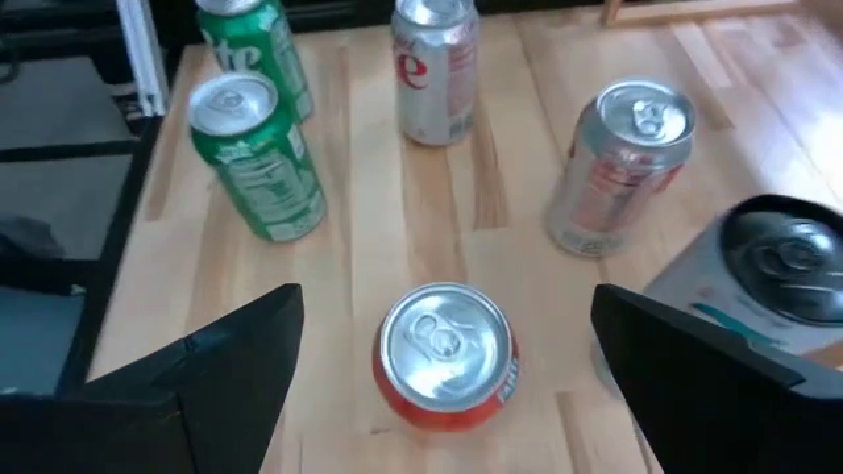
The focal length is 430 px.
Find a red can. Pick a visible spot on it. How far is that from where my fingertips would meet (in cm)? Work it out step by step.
Where the fingertips would meet: at (462, 307), depth: about 10.9 cm
Red can: at (444, 354), depth: about 17.6 cm
Ahead = object depth - fingertip depth = 17.6 - 10.9 = 6.7 cm
Right of the fingertips: about -0.1 cm
Down from the fingertips: about 3.1 cm
Total distance = sqrt(ahead^2 + right^2 + down^2) = sqrt(6.7^2 + (-0.1)^2 + 3.1^2) = 7.4 cm
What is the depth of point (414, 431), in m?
0.27
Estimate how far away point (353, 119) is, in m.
0.41
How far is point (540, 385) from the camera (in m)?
0.28
